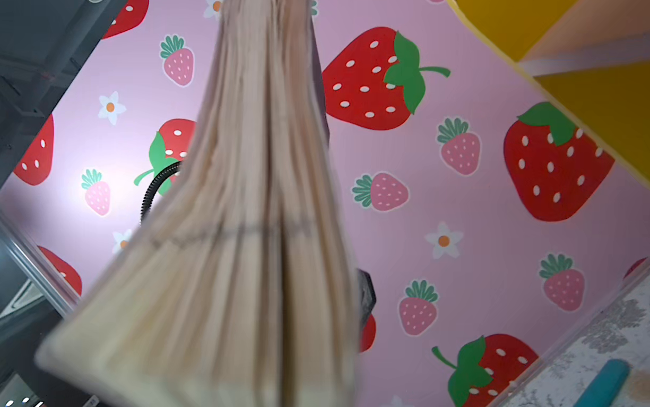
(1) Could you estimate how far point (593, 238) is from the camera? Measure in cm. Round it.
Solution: 69cm
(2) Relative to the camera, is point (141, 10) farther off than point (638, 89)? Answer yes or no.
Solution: yes
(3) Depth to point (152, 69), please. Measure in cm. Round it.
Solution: 64cm
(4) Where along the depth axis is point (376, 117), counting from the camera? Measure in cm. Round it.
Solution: 66cm
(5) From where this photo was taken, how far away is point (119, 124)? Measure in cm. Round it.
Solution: 66cm
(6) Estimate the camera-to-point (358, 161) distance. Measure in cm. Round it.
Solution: 67cm
